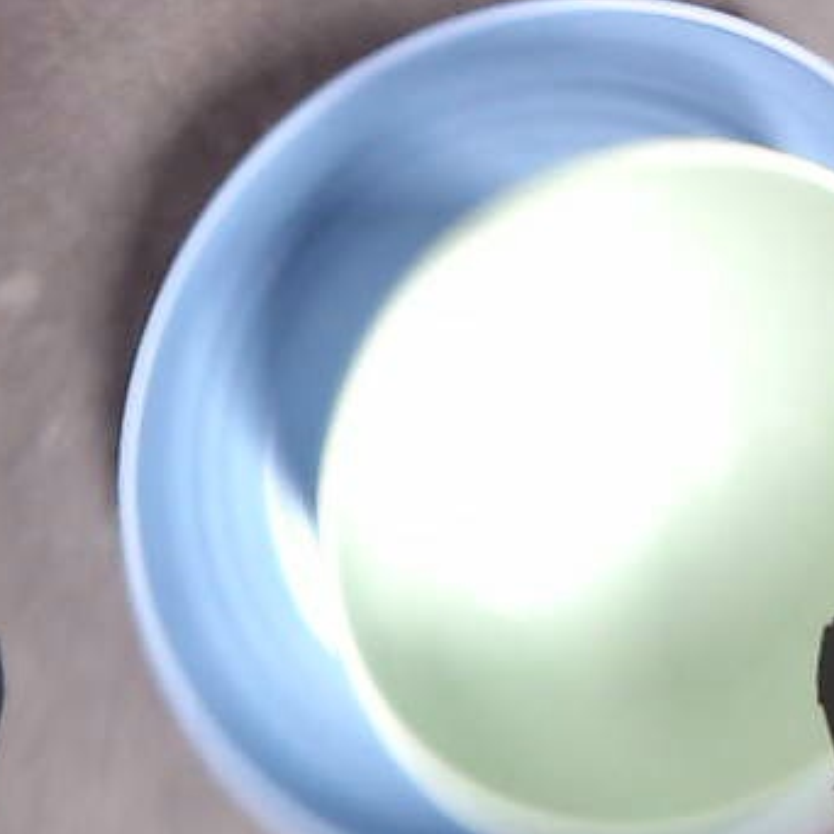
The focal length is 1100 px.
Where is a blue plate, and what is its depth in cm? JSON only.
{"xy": [498, 93], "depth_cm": 23.4}
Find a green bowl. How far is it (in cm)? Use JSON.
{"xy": [681, 410], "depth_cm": 26.2}
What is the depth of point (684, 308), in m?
0.246
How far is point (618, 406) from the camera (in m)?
0.261
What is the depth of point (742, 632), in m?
0.242
